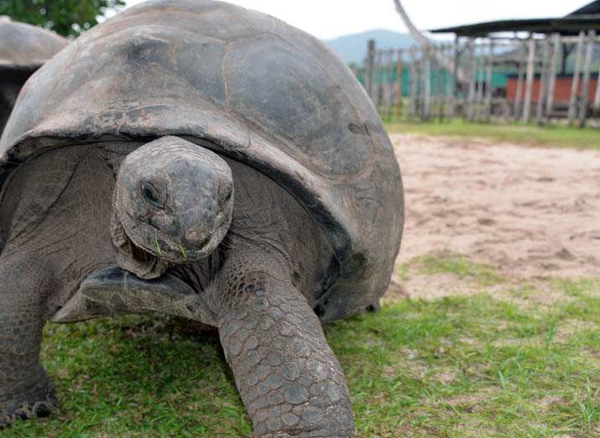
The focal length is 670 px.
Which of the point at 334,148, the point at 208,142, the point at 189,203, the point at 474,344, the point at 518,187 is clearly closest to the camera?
the point at 189,203

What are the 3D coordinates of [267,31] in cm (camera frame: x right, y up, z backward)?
(-11, 62, -224)

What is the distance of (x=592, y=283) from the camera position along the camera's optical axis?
3.25 metres

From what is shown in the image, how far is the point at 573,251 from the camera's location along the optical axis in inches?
155

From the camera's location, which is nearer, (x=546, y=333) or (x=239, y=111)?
(x=239, y=111)

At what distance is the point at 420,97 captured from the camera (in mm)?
17275

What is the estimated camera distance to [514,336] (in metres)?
2.69

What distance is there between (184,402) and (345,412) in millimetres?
749

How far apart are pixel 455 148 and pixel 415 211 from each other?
4.58m

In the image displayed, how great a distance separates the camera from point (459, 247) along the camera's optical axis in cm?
420

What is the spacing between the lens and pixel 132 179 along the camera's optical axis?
154 centimetres

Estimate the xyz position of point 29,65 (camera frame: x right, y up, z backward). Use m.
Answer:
(-1.37, 0.78, -3.32)

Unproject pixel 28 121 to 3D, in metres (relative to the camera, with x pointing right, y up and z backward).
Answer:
(-0.84, 0.30, -2.03)

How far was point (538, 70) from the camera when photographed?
88.0ft

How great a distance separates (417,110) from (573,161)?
1005 centimetres

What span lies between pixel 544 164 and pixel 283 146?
6360 millimetres

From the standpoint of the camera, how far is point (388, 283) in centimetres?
245

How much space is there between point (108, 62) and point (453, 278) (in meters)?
2.25

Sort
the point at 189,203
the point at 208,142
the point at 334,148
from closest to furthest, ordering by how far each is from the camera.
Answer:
1. the point at 189,203
2. the point at 208,142
3. the point at 334,148

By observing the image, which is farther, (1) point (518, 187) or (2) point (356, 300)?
(1) point (518, 187)

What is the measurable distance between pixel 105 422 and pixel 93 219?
636mm

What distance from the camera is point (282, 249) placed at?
6.43 feet
